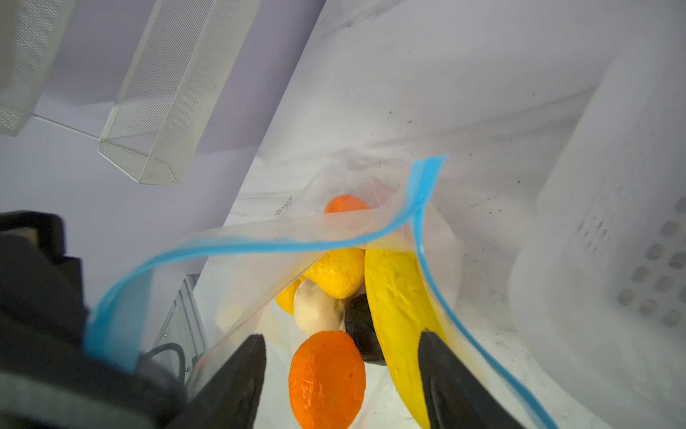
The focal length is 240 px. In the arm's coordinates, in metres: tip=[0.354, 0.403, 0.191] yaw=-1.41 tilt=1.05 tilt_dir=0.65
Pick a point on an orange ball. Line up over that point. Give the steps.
Orange ball: pixel (326, 375)
Spot straight below the gripper: (455, 327)
Error right in the image ≈ -0.061 m
Error up in the image ≈ -0.026 m
Image right, in the arm's axes = (cos(yaw), sin(yaw)) = (cos(-1.41), sin(-1.41)) = (0.160, -0.987)
Image up, in the arm's axes = (-sin(yaw), cos(yaw)) = (0.987, 0.160)
Move = error right × image right + error up × image up = -0.061 × (0.160, -0.987) + (-0.026) × (0.987, 0.160) = (-0.035, 0.056) m
New position = tip + move = (0.354, 0.403) + (-0.035, 0.056) = (0.319, 0.459) m
Distance to move = √((-0.035)² + 0.056²) = 0.066 m
Already lined up (within 0.02 m)? 0.066 ≥ 0.02, so no
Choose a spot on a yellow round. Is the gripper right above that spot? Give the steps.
Yellow round: pixel (338, 270)
Spot straight below the gripper: (455, 327)
Error right in the image ≈ -0.066 m
Error up in the image ≈ 0.044 m
Image right, in the arm's axes = (cos(yaw), sin(yaw)) = (cos(-1.41), sin(-1.41)) = (0.160, -0.987)
Image up, in the arm's axes = (-sin(yaw), cos(yaw)) = (0.987, 0.160)
Move = error right × image right + error up × image up = -0.066 × (0.160, -0.987) + 0.044 × (0.987, 0.160) = (0.033, 0.072) m
New position = tip + move = (0.354, 0.403) + (0.033, 0.072) = (0.387, 0.475) m
Distance to move = √(0.033² + 0.072²) = 0.079 m
Lined up (within 0.02 m)? 0.079 ≥ 0.02, so no
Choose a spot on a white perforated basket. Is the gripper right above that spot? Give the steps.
White perforated basket: pixel (613, 260)
Spot straight below the gripper: (455, 327)
Error right in the image ≈ 0.112 m
Error up in the image ≈ 0.042 m
Image right, in the arm's axes = (cos(yaw), sin(yaw)) = (cos(-1.41), sin(-1.41)) = (0.160, -0.987)
Image up, in the arm's axes = (-sin(yaw), cos(yaw)) = (0.987, 0.160)
Move = error right × image right + error up × image up = 0.112 × (0.160, -0.987) + 0.042 × (0.987, 0.160) = (0.059, -0.104) m
New position = tip + move = (0.354, 0.403) + (0.059, -0.104) = (0.413, 0.299) m
Distance to move = √(0.059² + (-0.104)²) = 0.120 m
Lined up (within 0.02 m)? 0.120 ≥ 0.02, so no
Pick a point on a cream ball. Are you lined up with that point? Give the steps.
Cream ball: pixel (317, 309)
Spot straight below the gripper: (455, 327)
Error right in the image ≈ -0.105 m
Error up in the image ≈ 0.016 m
Image right, in the arm's axes = (cos(yaw), sin(yaw)) = (cos(-1.41), sin(-1.41)) = (0.160, -0.987)
Image up, in the arm's axes = (-sin(yaw), cos(yaw)) = (0.987, 0.160)
Move = error right × image right + error up × image up = -0.105 × (0.160, -0.987) + 0.016 × (0.987, 0.160) = (-0.001, 0.106) m
New position = tip + move = (0.354, 0.403) + (-0.001, 0.106) = (0.353, 0.509) m
Distance to move = √((-0.001)² + 0.106²) = 0.106 m
Lined up (within 0.02 m)? 0.106 ≥ 0.02, so no
